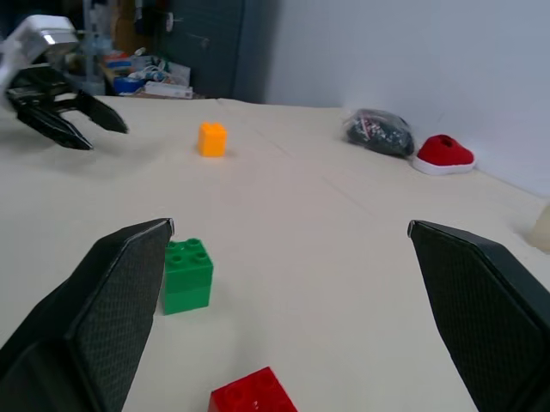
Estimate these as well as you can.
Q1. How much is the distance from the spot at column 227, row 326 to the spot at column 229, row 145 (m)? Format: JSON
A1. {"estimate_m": 0.360}

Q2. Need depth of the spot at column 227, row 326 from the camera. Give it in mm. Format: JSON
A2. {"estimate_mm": 226}

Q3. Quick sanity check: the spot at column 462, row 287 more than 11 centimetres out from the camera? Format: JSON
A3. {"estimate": false}

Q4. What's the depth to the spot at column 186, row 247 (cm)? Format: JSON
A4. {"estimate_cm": 23.0}

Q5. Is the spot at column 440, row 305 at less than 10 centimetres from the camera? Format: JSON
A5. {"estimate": true}

